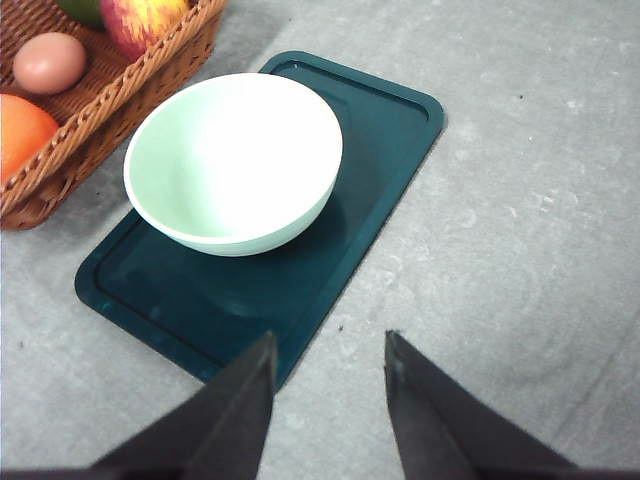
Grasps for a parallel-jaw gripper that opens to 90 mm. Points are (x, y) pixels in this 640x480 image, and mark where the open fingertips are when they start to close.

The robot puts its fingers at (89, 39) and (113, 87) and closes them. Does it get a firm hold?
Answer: No

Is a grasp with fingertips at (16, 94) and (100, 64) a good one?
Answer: Yes

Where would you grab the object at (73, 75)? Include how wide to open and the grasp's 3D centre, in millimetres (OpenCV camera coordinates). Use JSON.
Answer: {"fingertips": [[12, 86], [103, 64]], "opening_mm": 80, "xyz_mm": [-233, -141, 391]}

